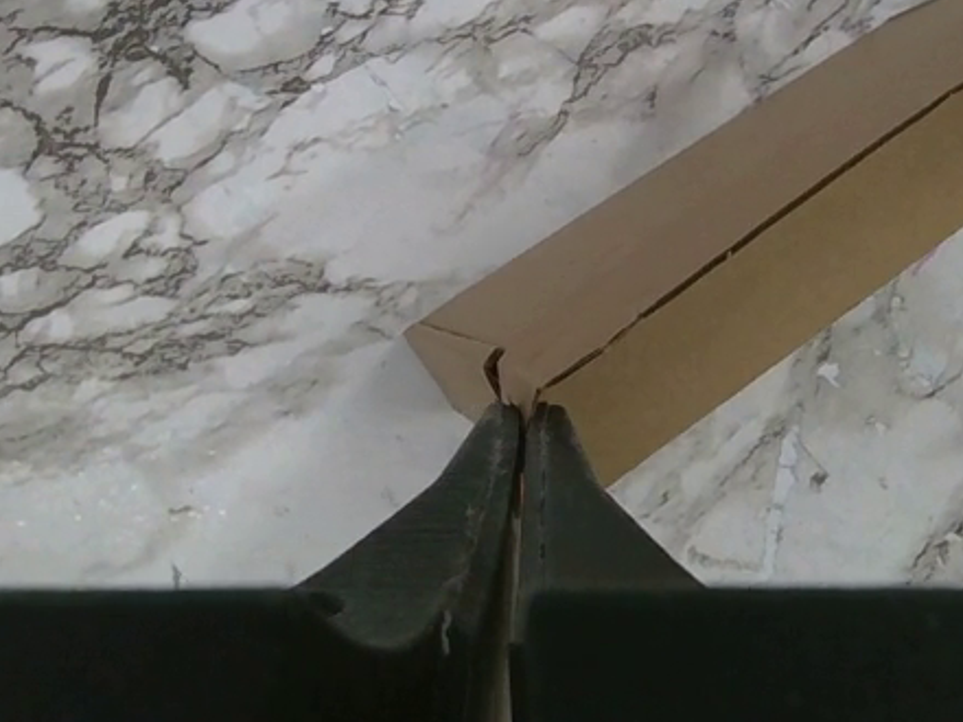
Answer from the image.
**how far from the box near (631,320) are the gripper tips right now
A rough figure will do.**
0.03 m

